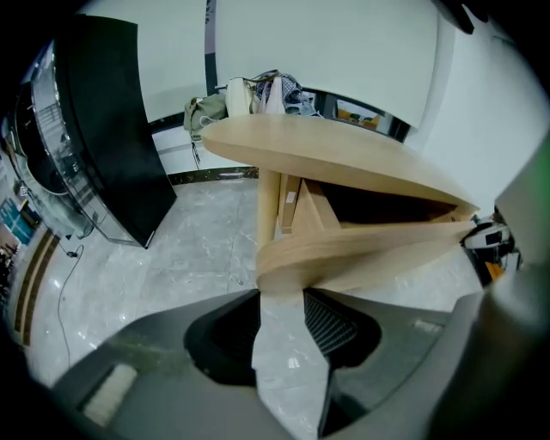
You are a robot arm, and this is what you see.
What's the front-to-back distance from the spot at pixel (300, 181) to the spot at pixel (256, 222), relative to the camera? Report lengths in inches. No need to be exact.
~20 in.
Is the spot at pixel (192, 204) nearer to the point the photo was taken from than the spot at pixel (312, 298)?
No.
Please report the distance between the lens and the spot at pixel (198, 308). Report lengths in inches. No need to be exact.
~2 in.
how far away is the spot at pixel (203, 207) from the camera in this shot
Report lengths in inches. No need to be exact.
~28 in.
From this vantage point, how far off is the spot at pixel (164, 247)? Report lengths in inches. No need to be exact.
~20 in.
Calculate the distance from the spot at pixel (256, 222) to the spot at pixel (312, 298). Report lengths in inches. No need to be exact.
~23 in.
